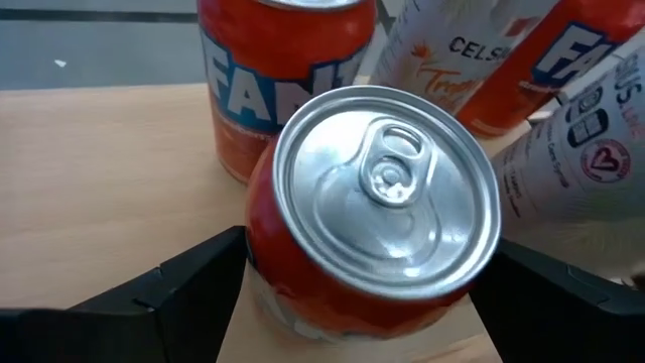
Query: Would the red aluminium beverage can seen at (373, 207) have a bigger row number than the red-orange Fanta can seen at (285, 45) in an image array where row 0 is the top?
Result: yes
Query: If this photo were mirrored by mistake, on which side of the white can seen at (456, 36) would the red-orange Fanta can seen at (285, 45) appear, right or left?
Result: right
Query: In the camera's view, shifting the gripper which way, right or left, would widen the sideways gap to the white can seen at (456, 36)?
Result: left
Query: Suppose someone stood far beyond both objects, looking straight back toward the camera. Which would be nearer to them, the red aluminium beverage can seen at (373, 207) or the white can seen at (456, 36)?
Result: the white can
Query: Scanning the photo from top to bottom, do you reach the red aluminium beverage can seen at (373, 207) before the red-orange Fanta can seen at (285, 45)?
Result: no
